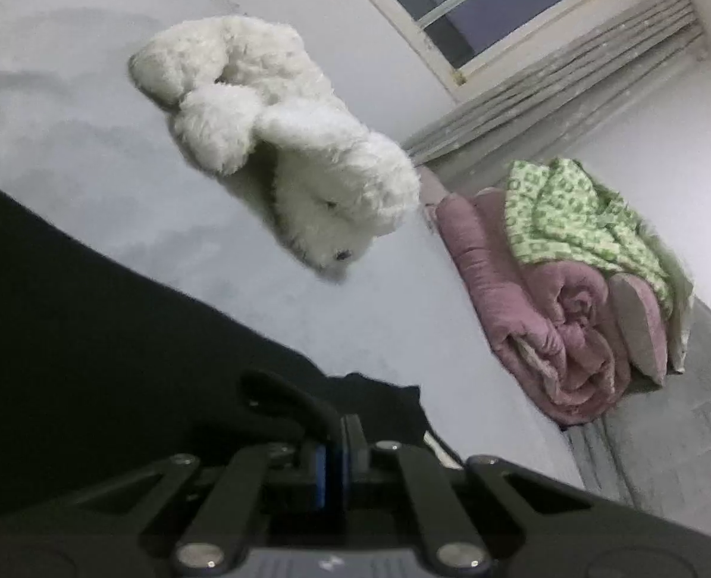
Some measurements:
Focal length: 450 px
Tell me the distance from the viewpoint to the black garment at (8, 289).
around 0.117 m
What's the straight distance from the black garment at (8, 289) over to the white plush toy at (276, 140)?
around 0.228 m
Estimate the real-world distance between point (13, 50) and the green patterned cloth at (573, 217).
around 1.135 m
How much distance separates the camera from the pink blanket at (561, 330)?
around 0.936 m
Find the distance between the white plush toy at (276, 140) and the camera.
around 0.309 m
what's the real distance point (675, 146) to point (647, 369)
around 1.504 m
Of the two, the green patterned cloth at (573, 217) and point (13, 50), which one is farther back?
the green patterned cloth at (573, 217)
